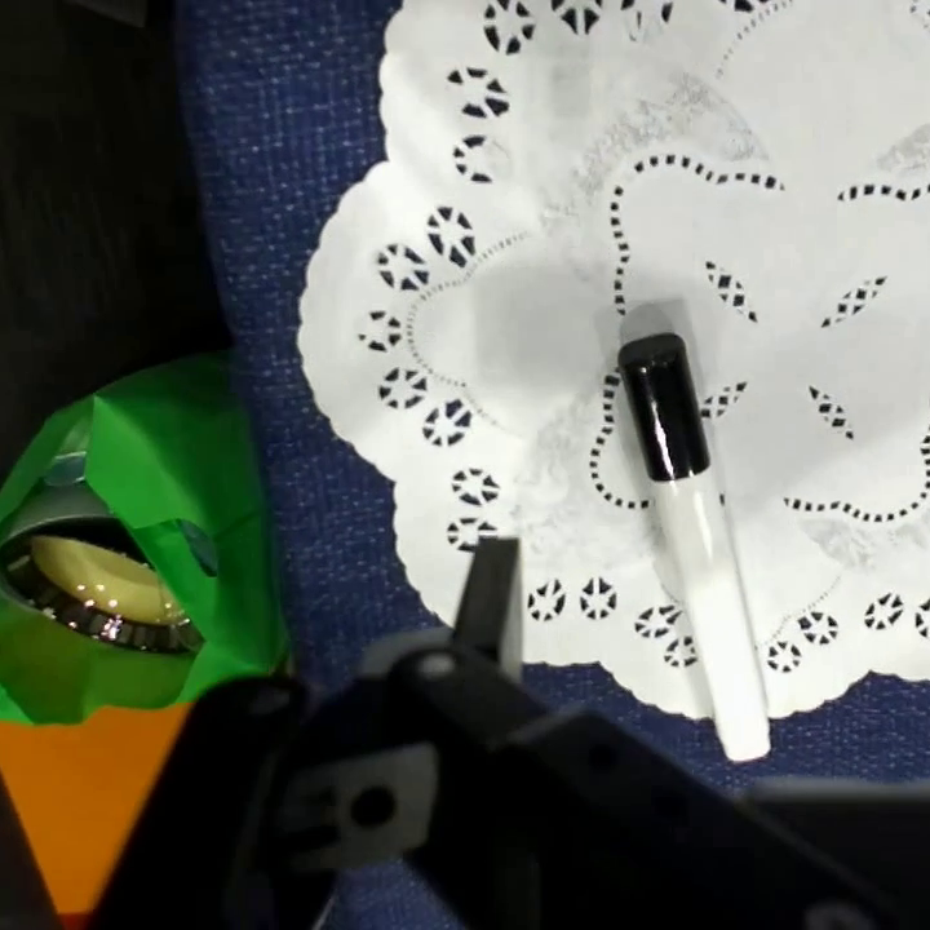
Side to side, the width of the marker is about 17 mm.
